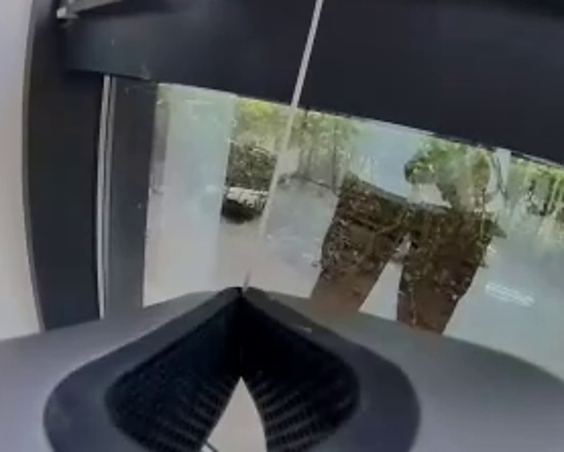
range to pixel <178, 60>: 0.208 metres.
straight-line distance pixel <141, 163> to pixel <33, 271>: 0.271 metres.
pixel <461, 41> distance from lens: 0.114 metres.
camera-to-pixel <33, 271> distance: 0.439 metres.
closer one (pixel <406, 11>, pixel <357, 51>): Pixel <406, 11>.
